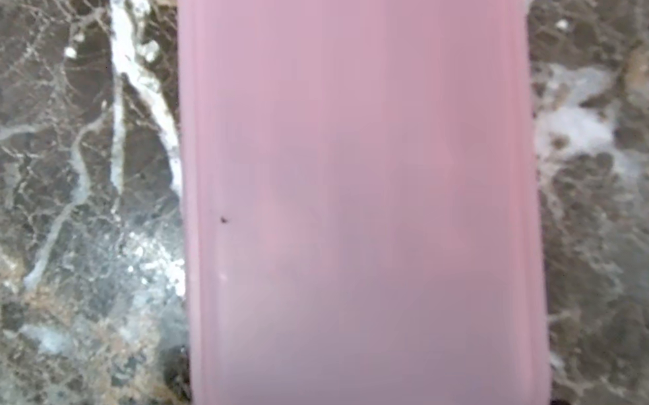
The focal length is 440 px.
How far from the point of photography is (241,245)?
0.350 feet

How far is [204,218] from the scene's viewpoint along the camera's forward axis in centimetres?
10.8

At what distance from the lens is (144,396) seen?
0.115 m

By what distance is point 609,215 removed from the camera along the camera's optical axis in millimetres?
105

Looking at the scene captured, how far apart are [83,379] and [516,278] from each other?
11.1cm

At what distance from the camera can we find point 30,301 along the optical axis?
0.118 metres

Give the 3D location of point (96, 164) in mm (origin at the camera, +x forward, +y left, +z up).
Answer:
(117, 61, 10)

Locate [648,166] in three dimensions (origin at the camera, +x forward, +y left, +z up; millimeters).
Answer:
(104, -74, 8)

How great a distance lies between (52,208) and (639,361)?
0.149 metres

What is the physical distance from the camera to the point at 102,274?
0.116 metres

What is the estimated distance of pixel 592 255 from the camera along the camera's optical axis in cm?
10.5

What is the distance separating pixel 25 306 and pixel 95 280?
0.070 feet

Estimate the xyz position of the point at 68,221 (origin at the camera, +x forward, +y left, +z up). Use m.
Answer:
(0.117, 0.069, -0.005)

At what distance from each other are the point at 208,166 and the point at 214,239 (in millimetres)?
17

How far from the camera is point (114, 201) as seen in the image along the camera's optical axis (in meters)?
0.116

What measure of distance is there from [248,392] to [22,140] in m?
0.088

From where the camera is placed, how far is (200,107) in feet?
0.357

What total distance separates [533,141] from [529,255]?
2.5 centimetres
